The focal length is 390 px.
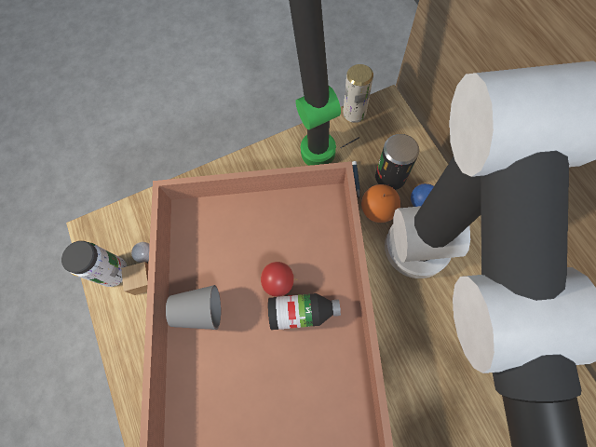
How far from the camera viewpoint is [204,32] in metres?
2.204

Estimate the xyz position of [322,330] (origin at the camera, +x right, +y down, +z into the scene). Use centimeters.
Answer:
(4.7, 20.2, 73.2)

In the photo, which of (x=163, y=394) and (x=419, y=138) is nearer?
(x=163, y=394)

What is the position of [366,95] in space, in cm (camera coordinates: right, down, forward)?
(14.1, -26.4, 79.8)

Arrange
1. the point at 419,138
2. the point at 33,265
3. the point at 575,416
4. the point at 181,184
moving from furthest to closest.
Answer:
the point at 33,265 > the point at 419,138 > the point at 181,184 > the point at 575,416

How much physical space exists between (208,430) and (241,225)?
38.6 cm

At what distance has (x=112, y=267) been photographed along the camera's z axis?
73.0cm

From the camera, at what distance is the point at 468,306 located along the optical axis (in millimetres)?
399

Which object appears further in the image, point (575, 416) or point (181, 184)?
point (181, 184)

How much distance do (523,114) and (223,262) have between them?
1.965ft

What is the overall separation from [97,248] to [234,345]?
0.306 m

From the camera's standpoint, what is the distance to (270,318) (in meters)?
0.689

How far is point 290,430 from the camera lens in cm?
67.8

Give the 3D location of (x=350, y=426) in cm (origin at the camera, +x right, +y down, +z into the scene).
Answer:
(9.2, 35.5, 67.5)

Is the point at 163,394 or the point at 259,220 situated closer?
the point at 163,394

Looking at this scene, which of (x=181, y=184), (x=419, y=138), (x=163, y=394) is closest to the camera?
(x=163, y=394)

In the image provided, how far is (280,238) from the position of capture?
2.617ft

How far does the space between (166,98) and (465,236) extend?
6.099ft

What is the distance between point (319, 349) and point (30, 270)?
5.416 ft

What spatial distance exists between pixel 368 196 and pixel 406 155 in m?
0.106

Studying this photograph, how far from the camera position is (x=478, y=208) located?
484mm

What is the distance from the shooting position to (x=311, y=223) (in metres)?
0.806

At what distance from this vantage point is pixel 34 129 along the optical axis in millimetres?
2037
